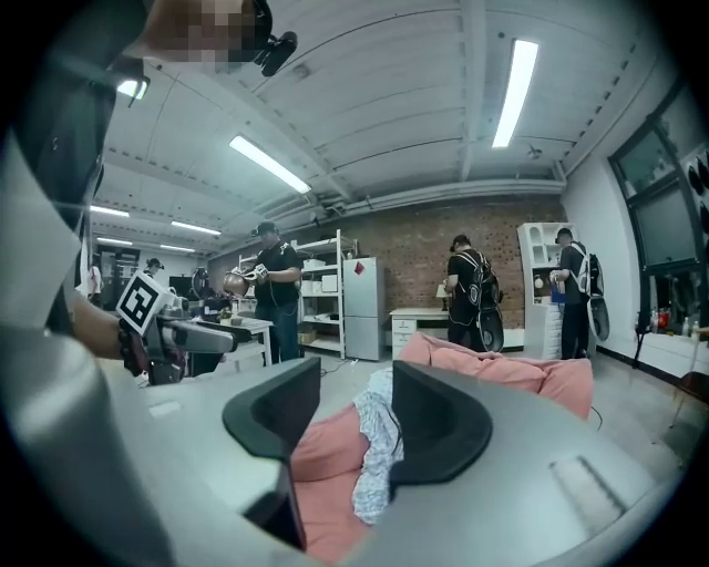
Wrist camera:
the depth at the bare red brick wall at [421, 239]? (Unit: feet) Leave out the unit.
8.4

How long would a straight line from the bare red brick wall at [421, 239] to pixel [378, 387] be? (Unit: feet) Leave out the unit.
8.1

which of pixel [460, 337] and pixel [427, 327] does the camera see from farther away
pixel [427, 327]

So how far away from us is pixel [392, 126] in this picture? (Unit: feet) Leave out the unit.
4.8

Tell me the distance from the camera to pixel [378, 387]. (Unit: feet) Leave out the unit.
1.7

Are the camera and pixel [472, 237] more than 12 ft apart? Reply YES or NO.
NO.

Find the distance between pixel [478, 232] and the camera. (Unit: feet) Leave out the unit.
7.3

How far does the camera sit from pixel [328, 127]? (Unit: feet) Leave out the unit.
4.8

